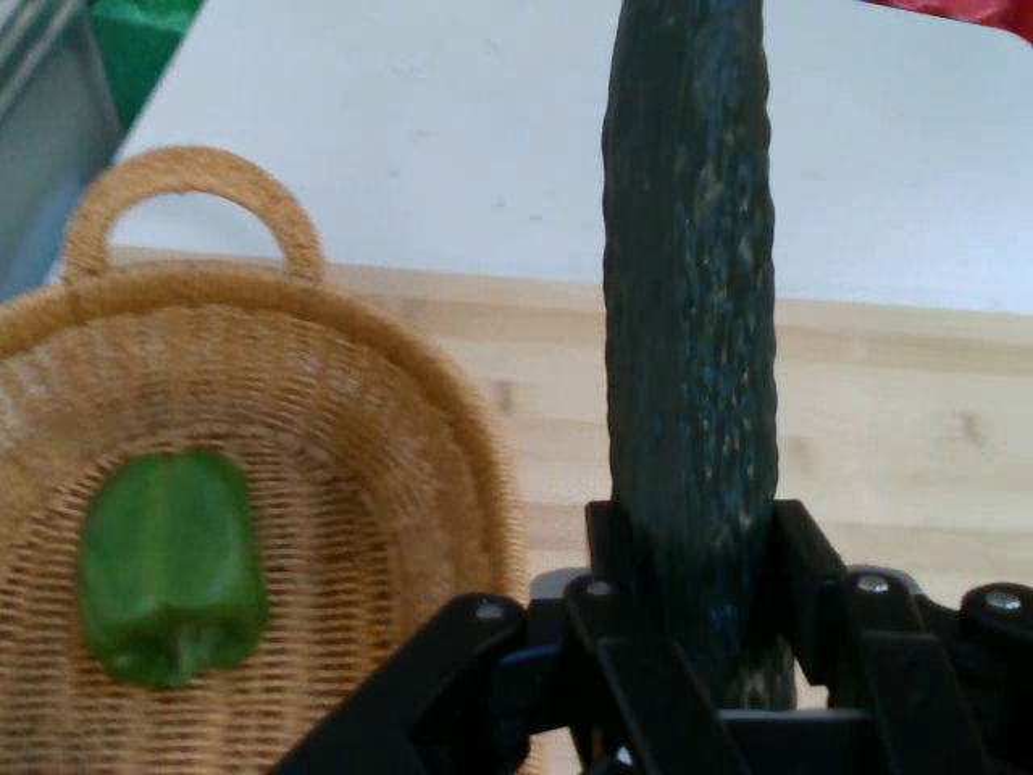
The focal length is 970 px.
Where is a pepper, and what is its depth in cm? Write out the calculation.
Position in the image: (168, 565)
Edge pixels: (148, 453), (187, 684)
Span in pixels = √((187 - 148)² + (684 - 453)²) = 234 px
Physical span ≈ 9.3 cm
Depth = focal length · physical span / span in pixels = 970 · 9.3 / 234 = 38.6 cm
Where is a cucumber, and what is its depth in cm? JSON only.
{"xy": [690, 322], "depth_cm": 16.2}
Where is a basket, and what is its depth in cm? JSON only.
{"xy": [372, 406], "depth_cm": 46.1}
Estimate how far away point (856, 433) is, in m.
0.512
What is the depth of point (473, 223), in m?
0.574
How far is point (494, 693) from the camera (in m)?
0.129
